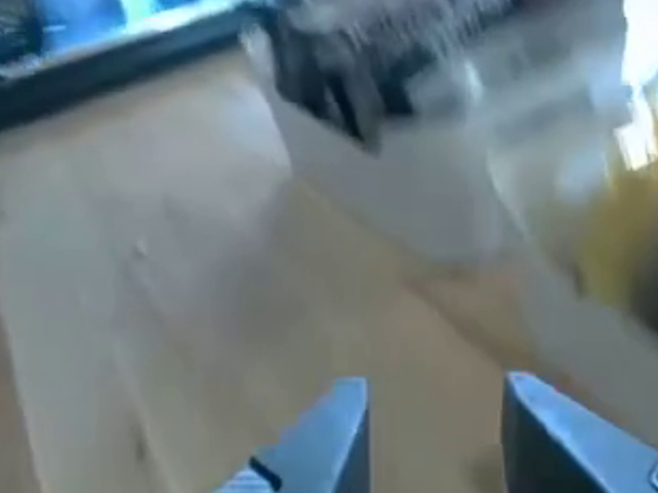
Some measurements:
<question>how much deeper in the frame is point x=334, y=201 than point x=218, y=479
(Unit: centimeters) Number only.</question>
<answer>15.0</answer>
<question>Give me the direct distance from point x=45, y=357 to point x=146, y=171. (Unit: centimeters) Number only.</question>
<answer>18.5</answer>
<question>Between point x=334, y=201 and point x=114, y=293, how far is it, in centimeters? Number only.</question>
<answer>13.4</answer>
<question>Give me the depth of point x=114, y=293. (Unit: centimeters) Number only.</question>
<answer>38.3</answer>
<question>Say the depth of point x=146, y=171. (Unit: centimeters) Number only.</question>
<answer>49.8</answer>
